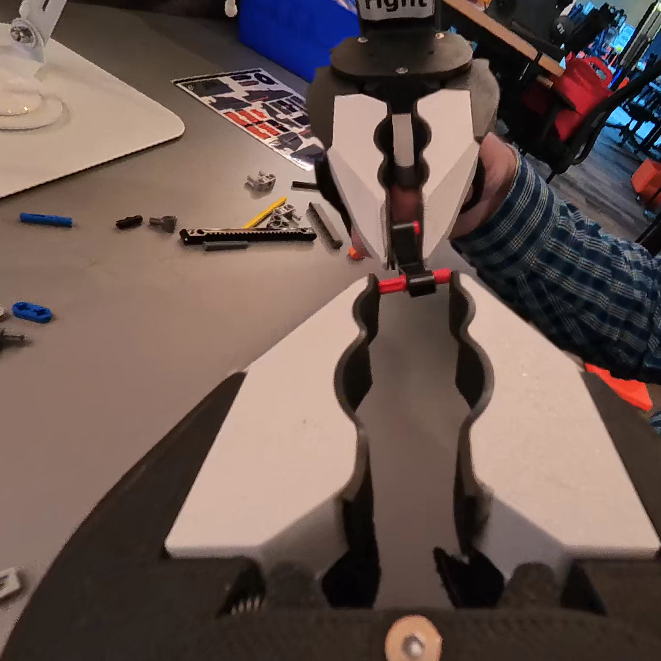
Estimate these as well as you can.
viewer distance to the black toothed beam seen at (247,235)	35 centimeters
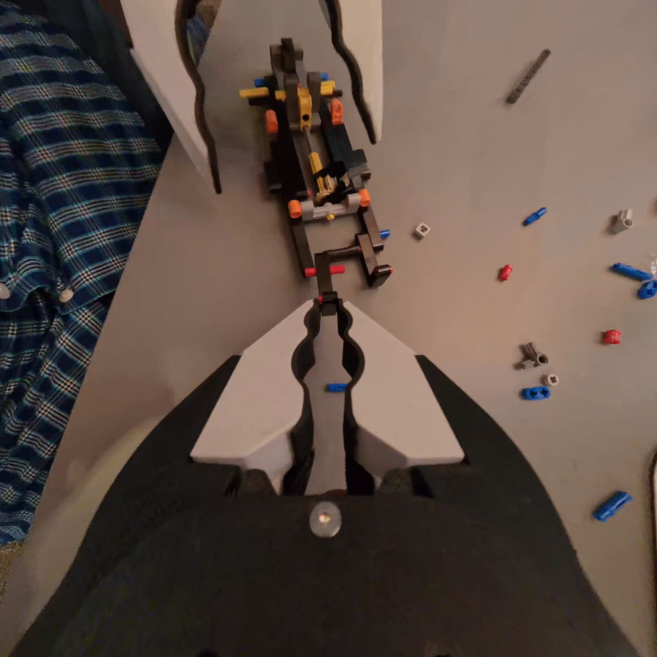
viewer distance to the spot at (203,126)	14 centimeters
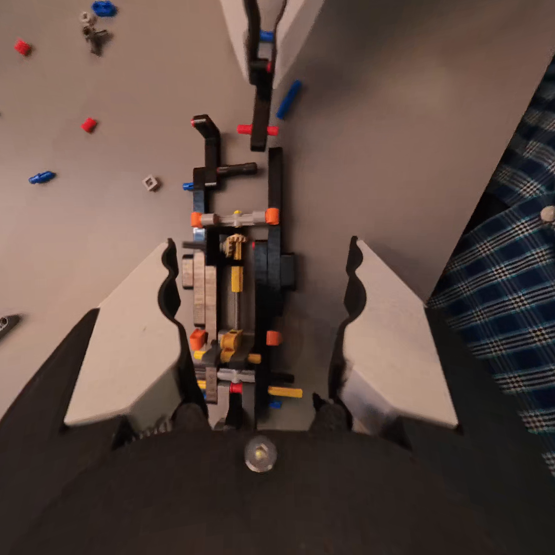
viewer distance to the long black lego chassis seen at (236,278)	17 centimeters
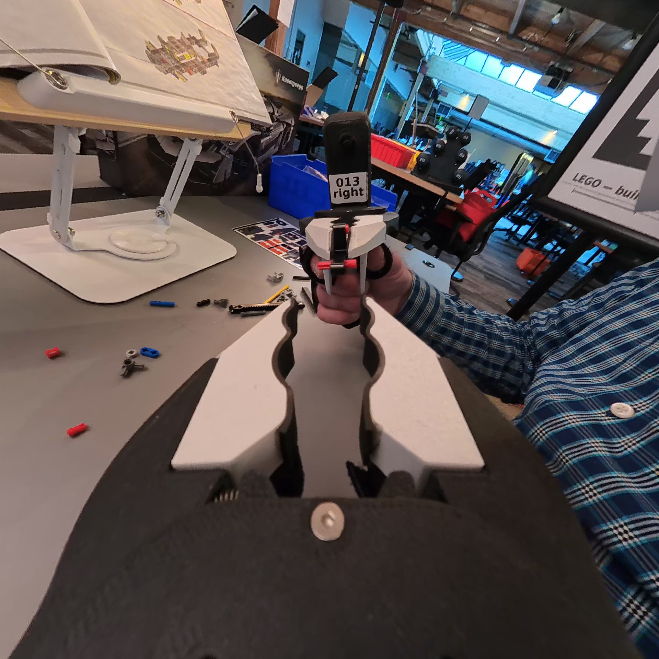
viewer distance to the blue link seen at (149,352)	26 centimeters
